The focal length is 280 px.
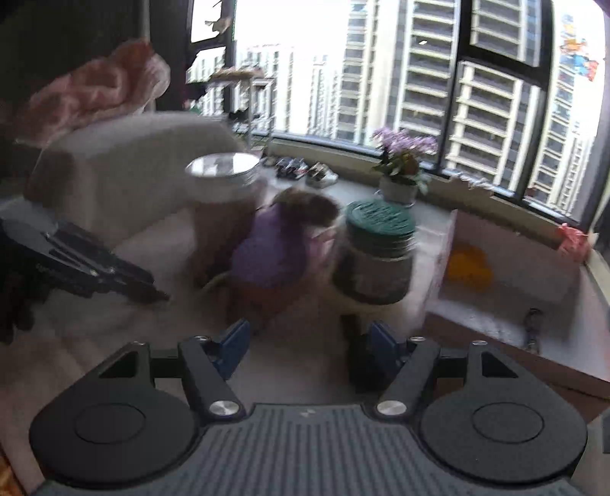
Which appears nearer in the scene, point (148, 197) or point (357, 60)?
point (148, 197)

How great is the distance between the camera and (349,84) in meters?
2.08

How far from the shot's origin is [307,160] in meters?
2.43

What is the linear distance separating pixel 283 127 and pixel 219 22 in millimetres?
1360

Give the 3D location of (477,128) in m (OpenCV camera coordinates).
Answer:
(1.326, -1.041, 1.783)

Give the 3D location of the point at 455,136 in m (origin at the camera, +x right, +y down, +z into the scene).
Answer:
(1.169, -0.991, 1.913)

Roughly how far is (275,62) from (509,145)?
2183 millimetres

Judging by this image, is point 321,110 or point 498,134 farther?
point 321,110

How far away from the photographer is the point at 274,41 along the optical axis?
2.10 meters

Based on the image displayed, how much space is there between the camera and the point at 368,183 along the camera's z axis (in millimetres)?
2257

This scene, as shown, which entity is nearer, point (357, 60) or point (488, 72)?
point (488, 72)

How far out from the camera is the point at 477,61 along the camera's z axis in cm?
146.9

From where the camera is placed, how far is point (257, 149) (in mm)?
2385

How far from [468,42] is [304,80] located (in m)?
1.47

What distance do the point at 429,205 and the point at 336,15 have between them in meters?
1.82

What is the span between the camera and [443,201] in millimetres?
2062

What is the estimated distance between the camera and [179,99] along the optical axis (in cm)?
90.4

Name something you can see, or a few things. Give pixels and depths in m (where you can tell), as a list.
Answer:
- purple plush (272, 252)
- flower pot (401, 168): 1.806 m
- pink open box (508, 297)
